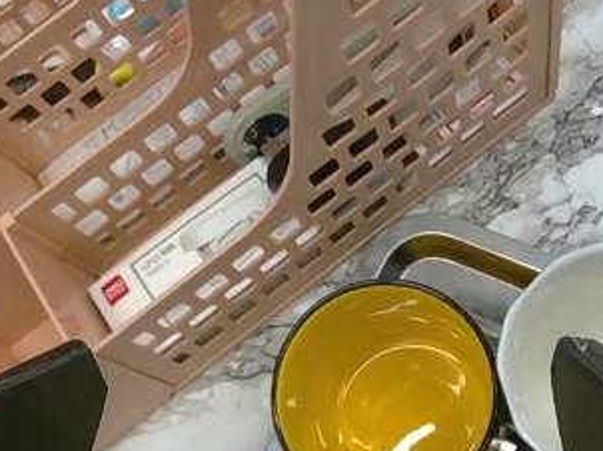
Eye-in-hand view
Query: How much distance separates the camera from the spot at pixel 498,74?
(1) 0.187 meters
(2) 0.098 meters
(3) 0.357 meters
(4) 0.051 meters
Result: (3)
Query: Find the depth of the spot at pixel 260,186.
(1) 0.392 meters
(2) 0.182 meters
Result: (1)
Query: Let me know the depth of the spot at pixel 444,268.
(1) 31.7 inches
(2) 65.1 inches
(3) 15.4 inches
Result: (3)
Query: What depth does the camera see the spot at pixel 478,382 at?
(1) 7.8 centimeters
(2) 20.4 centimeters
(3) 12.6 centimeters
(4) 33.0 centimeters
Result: (4)
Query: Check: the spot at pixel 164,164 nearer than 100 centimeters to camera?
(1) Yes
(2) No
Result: (1)
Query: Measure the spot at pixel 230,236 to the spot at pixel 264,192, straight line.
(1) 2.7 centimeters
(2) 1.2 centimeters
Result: (1)
